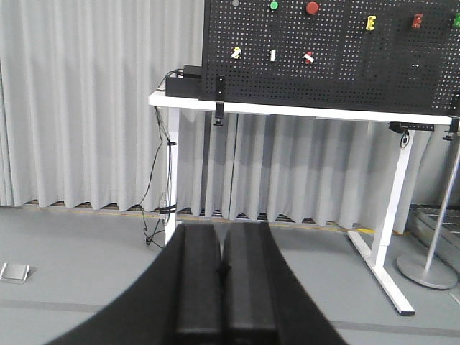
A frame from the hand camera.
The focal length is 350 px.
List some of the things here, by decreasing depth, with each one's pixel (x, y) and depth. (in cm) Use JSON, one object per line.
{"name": "gray curtain", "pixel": [77, 125], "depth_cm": 205.8}
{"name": "round metal stand", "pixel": [428, 272], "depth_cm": 179.4}
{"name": "silver metal plate", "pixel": [439, 276], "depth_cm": 177.1}
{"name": "silver metal plate", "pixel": [22, 272], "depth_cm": 150.9}
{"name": "black clamp", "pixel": [455, 124], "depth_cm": 130.8}
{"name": "black clamp", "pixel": [220, 86], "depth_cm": 127.0}
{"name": "black pegboard", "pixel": [402, 56], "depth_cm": 126.0}
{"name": "yellow plastic part", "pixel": [237, 51], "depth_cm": 123.1}
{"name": "yellow plastic part", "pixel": [371, 19], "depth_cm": 120.5}

